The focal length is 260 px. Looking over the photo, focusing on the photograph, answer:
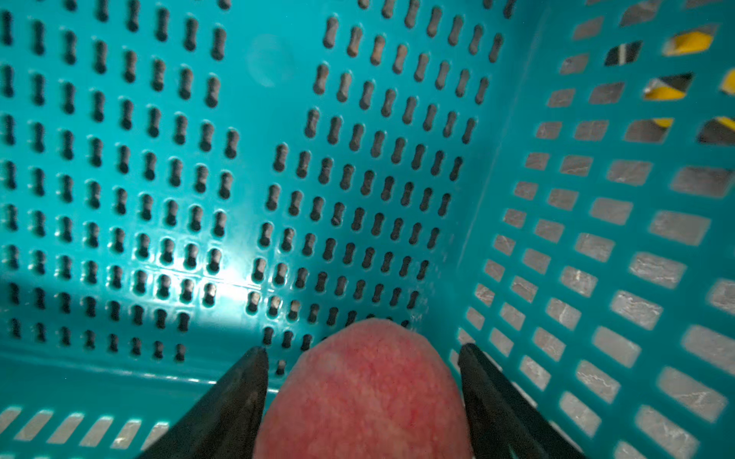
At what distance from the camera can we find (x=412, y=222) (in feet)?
0.383

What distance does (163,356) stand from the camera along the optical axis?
117mm

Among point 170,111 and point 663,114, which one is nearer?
point 663,114

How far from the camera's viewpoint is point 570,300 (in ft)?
0.264

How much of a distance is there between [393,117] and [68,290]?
0.488 feet

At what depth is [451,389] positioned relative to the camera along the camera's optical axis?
0.080 metres

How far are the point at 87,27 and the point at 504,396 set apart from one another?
0.550ft

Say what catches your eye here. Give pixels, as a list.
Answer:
- pink-red peach [365,396]

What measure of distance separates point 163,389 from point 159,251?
0.199ft

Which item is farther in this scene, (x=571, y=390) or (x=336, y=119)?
(x=336, y=119)

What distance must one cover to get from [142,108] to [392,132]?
94 millimetres

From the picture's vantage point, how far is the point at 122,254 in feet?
0.343

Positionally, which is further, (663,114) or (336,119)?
(336,119)

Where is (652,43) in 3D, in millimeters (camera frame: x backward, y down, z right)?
(-72, -47, 82)

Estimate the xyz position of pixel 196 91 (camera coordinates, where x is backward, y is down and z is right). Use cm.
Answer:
(-9.5, -4.5, -6.1)

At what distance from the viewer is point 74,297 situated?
10.6 cm

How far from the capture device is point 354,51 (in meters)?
0.100

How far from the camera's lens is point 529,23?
0.337ft
